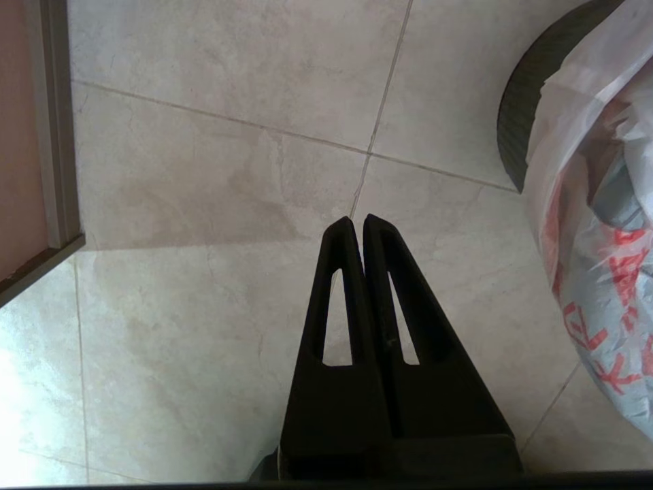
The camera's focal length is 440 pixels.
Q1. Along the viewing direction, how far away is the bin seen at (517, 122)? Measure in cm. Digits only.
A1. 35

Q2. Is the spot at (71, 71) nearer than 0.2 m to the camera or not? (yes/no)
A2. no

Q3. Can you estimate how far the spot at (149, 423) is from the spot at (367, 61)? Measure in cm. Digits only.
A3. 58

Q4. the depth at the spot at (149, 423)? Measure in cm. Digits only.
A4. 65

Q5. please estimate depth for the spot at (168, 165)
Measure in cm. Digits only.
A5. 47

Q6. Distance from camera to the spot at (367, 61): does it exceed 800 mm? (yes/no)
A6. no

